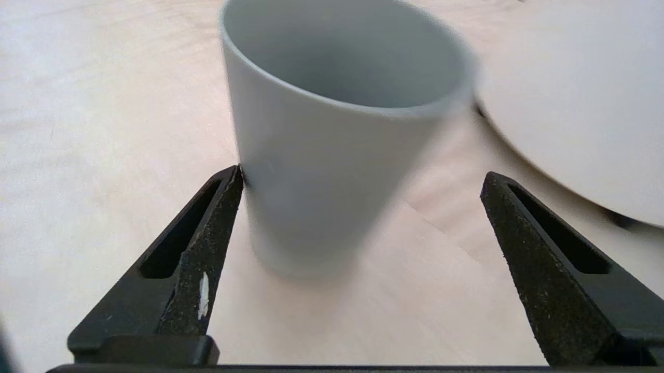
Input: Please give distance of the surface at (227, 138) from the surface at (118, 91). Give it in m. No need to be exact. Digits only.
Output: 0.09
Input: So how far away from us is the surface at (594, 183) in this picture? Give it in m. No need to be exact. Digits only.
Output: 0.23
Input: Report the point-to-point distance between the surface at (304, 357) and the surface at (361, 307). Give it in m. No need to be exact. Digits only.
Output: 0.04
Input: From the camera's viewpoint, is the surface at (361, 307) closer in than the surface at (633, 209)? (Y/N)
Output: Y
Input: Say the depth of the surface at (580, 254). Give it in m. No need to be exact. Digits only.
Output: 0.09
